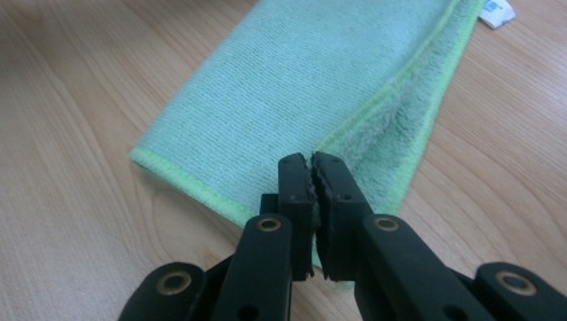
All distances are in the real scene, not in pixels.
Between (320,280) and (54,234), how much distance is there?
0.125 metres

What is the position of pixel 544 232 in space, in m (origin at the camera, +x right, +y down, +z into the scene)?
(0.117, 0.032, 0.129)

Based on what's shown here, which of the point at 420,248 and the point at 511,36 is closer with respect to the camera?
the point at 420,248

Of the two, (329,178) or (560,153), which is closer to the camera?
(329,178)

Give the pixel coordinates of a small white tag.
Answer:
(498, 12)

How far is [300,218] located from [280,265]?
0.020 metres

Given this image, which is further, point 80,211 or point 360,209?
point 80,211

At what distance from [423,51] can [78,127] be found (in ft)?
0.669

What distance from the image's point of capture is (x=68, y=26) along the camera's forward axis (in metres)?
0.201

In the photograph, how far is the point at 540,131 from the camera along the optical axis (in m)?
0.151

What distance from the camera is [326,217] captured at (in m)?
0.078

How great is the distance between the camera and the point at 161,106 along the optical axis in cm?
16.8

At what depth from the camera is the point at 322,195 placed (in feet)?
0.274

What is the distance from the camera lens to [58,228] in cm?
13.7

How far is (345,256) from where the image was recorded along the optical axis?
7.6 cm

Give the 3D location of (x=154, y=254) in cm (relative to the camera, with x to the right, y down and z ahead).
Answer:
(-5.8, 4.3, 13.0)

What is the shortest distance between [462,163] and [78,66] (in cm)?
23.2

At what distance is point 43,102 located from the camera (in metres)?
0.172
